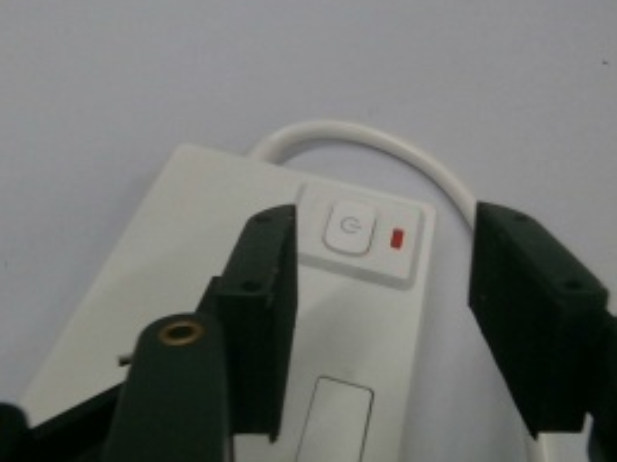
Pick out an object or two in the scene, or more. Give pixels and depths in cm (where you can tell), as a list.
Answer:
- cord [387,146]
- red indicator [399,241]: 14.6 cm
- white power strip [303,325]

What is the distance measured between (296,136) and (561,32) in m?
0.164

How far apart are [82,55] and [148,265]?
0.434 ft

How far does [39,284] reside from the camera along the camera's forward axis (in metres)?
0.162

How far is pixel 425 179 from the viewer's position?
193mm

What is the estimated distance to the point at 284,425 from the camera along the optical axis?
0.118 metres

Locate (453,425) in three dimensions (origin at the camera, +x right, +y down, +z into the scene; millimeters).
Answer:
(41, 54, 144)

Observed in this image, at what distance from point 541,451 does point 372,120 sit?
0.439 feet

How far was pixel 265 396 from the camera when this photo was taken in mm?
77

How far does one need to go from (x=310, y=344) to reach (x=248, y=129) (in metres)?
0.105

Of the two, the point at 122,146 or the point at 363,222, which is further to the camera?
the point at 122,146

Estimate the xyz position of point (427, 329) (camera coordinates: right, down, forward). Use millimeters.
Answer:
(37, 31, 160)

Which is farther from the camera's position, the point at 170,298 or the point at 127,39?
the point at 127,39

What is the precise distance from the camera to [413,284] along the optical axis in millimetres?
140

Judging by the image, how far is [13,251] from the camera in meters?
0.168

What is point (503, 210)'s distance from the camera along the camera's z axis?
95 millimetres

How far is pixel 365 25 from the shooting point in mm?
251

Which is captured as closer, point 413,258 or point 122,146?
point 413,258
